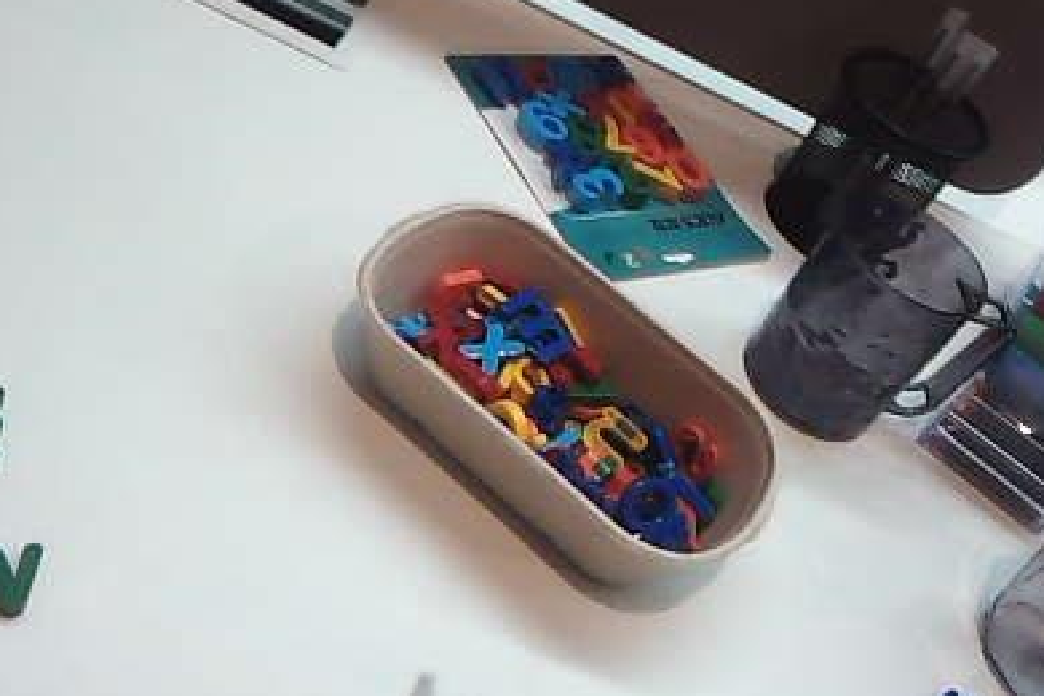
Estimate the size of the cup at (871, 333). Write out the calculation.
True size ≈ 11.8 cm
Edge pixels: (786, 419), (961, 244)
Size in the image = √((961 - 786)² + (419 - 244)²) = 247 px
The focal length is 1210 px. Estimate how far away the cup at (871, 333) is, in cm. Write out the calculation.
Depth = focal length · true size / size in the image = 1210 · 11.8 / 247 = 57.8 cm
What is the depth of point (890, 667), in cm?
51.3
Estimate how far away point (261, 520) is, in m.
0.441
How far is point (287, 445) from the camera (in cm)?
46.7
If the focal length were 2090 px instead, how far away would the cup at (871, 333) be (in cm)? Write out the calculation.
Depth = focal length · true size / size in the image = 2090 · 11.8 / 247 = 99.8 cm
